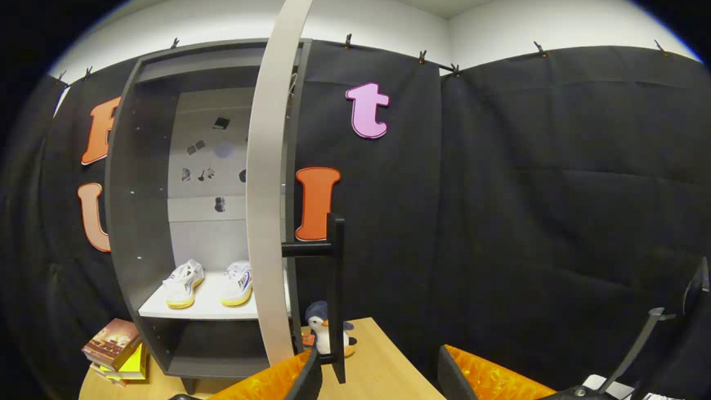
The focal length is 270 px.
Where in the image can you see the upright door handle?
[337, 297]

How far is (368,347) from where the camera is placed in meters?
0.715

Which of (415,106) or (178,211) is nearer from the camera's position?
(178,211)

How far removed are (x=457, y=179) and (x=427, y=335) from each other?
0.896 metres

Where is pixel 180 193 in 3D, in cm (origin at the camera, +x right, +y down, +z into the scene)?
(-48.2, -4.2, 62.8)

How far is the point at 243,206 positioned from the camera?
2.258ft

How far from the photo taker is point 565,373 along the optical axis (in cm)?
50.1

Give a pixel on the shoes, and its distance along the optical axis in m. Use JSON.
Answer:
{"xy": [185, 284], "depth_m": 0.429}

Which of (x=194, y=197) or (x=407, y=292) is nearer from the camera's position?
(x=194, y=197)

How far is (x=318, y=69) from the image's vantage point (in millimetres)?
981

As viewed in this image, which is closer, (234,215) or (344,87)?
(234,215)

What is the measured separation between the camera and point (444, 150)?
45.37 inches

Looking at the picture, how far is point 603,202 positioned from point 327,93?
105.6 cm

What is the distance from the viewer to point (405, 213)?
110.7cm

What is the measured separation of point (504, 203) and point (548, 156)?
26.5cm

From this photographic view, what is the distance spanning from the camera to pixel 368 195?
1068mm

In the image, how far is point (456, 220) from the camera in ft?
3.529

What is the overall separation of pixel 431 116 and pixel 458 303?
3.154 feet

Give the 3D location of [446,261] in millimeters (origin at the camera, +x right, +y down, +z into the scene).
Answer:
(405, 307, 1110)
